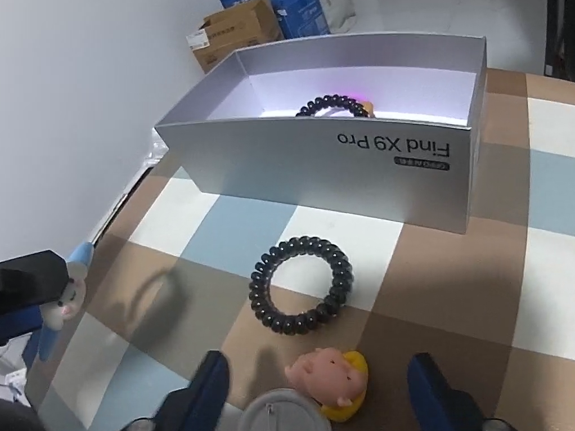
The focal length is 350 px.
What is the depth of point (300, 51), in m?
0.204
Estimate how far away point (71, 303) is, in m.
0.106
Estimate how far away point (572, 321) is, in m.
0.118
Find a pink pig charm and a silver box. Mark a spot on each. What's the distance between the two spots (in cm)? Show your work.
Pink pig charm: at (322, 375), depth ≈ 11.9 cm
Silver box: at (403, 165), depth ≈ 13.7 cm
Gap across the image ≈ 8.7 cm
Depth gap = 13.7 - 11.9 = 1.8 cm
Straight-line distance = √(gap across the image² + depth gap²) = √(8.7² + 1.8²) = 8.9 cm
